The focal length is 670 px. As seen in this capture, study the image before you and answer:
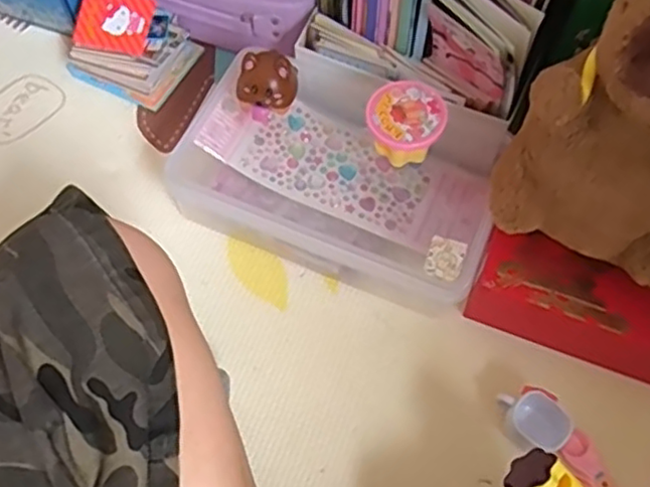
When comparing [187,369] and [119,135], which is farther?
[119,135]

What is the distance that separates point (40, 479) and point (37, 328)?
0.082 meters

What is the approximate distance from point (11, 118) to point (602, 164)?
1.905 ft

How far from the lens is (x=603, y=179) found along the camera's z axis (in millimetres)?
477

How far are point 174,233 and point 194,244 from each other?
0.073 ft

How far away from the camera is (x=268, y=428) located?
56.5cm

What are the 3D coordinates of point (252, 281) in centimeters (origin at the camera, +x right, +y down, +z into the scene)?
(-6.8, 3.5, 62.7)

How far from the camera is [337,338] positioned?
1.967ft

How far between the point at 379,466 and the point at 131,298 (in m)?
0.268

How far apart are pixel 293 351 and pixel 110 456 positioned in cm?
24.8

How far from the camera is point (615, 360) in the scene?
547 mm

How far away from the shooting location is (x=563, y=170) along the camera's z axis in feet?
1.603

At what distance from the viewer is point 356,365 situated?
0.589 meters

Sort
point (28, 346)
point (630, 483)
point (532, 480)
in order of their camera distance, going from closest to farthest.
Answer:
point (28, 346), point (532, 480), point (630, 483)

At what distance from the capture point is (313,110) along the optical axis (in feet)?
2.251

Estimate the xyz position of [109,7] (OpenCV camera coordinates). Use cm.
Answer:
(-21.9, -24.0, 68.4)

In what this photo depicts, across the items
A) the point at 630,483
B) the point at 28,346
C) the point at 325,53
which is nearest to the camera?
the point at 28,346

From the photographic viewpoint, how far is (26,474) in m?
0.367

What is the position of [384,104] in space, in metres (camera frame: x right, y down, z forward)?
(0.050, -0.117, 0.566)

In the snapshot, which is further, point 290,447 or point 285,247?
point 285,247

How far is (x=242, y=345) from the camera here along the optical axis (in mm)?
599

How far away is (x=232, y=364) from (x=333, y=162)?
0.219 m

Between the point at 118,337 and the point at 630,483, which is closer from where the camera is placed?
the point at 118,337
